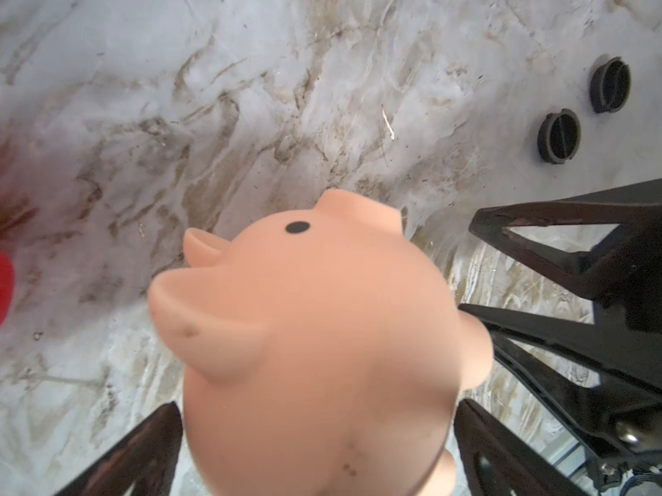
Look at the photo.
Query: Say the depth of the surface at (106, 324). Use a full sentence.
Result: Looking through the camera, the surface at (106, 324) is about 12.9 cm away.
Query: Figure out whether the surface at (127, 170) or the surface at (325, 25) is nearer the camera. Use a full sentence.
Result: Weighing the surface at (325, 25) against the surface at (127, 170) for camera distance, the nearer is the surface at (127, 170).
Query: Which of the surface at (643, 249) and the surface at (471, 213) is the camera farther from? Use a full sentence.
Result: Between the surface at (643, 249) and the surface at (471, 213), the greater distance from the camera belongs to the surface at (471, 213).
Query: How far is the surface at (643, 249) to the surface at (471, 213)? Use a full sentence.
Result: The estimated distance from the surface at (471, 213) to the surface at (643, 249) is 8.5 cm.
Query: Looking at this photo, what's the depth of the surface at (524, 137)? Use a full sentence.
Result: In camera coordinates, the surface at (524, 137) has a depth of 20.9 cm.
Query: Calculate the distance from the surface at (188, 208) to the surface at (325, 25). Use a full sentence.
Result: A straight line from the surface at (188, 208) to the surface at (325, 25) would be 11.5 cm long.
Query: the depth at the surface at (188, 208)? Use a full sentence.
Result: From the lens, the surface at (188, 208) is about 13.6 cm away.
